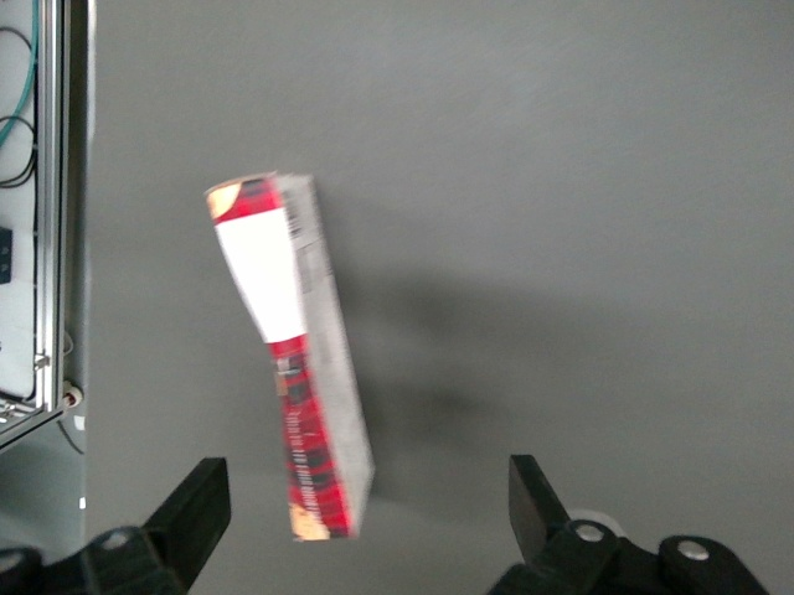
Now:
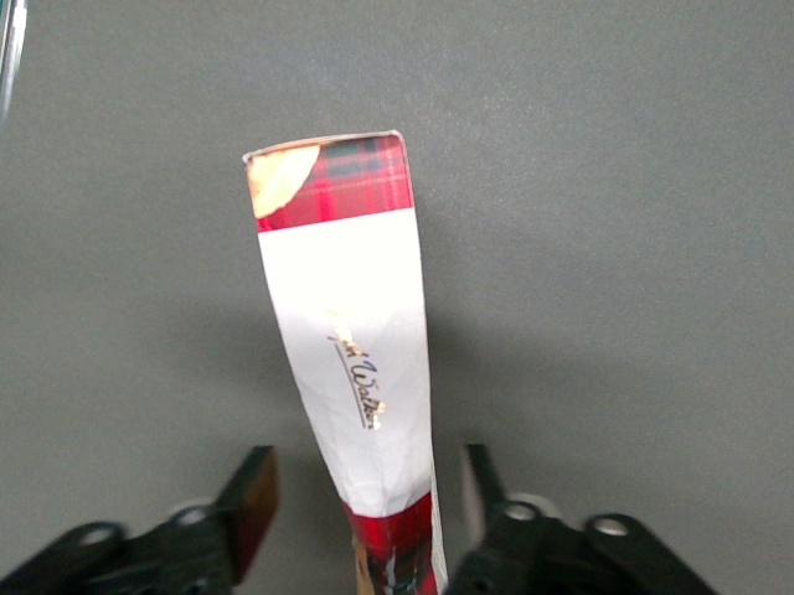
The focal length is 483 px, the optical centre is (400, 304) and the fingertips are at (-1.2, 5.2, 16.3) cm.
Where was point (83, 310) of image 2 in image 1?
[143, 263]
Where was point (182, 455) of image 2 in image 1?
[211, 344]
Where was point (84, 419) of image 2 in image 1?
[153, 327]
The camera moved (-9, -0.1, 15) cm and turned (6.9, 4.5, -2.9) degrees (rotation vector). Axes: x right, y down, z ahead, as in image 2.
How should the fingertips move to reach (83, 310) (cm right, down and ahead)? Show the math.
In image 1: (143, 263)
Lens distortion: small, but the parallax is too slight for a reliable depth
Depth by eye ≈ 22.0 cm
Right of the camera ≈ -14.6 cm
Down from the camera ≈ 0.3 cm
Offset = (right, down, depth) - fingertips = (-14.6, 0.3, 22.0) - (-1.2, 5.2, 16.3) = (-13.4, -4.9, 5.7) cm
Would closing now pinch that exact spot? no
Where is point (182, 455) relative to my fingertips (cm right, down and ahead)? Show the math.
In image 1: (211, 344)
Lens distortion: small
Without the rotation = (211, 344) rotated by (-6.9, -4.5, 2.9) degrees = (159, 395)
Disparity in y = 395 - 455 = -60 px
Pixels from centre = 395 - 304 = 91 px
Depth = (focal length · move down - pixels from centre · move ahead) / disparity = (483 · (-0.1) - 91 · 15) / (-60) = (-48.3 - 1365) / (-60) = -1413.3 / (-60) = 23.6 cm
Right of the camera = (x - centre x) · depth / focal length = (182 - 400) · 23.6 / 483 = -10.7 cm
Down from the camera = (y - centre y) · depth / focal length = (455 - 304) · 23.6 / 483 = 7.4 cm
Offset = (right, down, depth) - fingertips = (-10.7, 7.4, 23.6) - (-1.2, 5.2, 16.3) = (-9.5, 2.2, 7.3) cm
Would closing now pinch that exact spot? no
